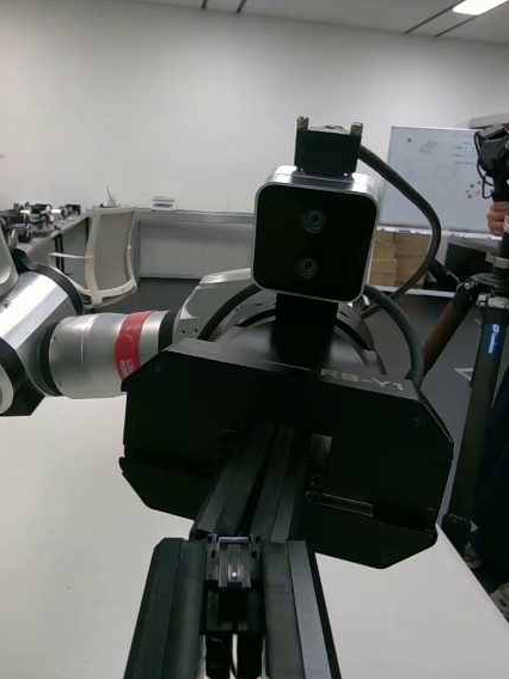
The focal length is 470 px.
- How far from the camera would you say the little black plug located at (231,593) is? (Unit: feet)
= 0.3
- How distant is the spot at (374,13) from the little black plug located at (231,593)? (Unit: feet)
= 17.0
- What's the distance from my viewpoint to the spot at (127,141)? (Unit: feet)
= 14.4
- From this vantage point, how far off is the spot at (243,254)? (Unit: feet)
= 16.0
- Depth reading at the spot at (374,13)? (Unit: feet)
= 13.7
- What distance separates the spot at (109,442) from the camera? (Unit: feet)
= 2.7
- Could you work out the distance between the spot at (109,442) and the spot at (127,141)? (Unit: feet)
= 13.9
- How far is the spot at (410,424) located from the spot at (214,165)? (Unit: feet)
= 15.7
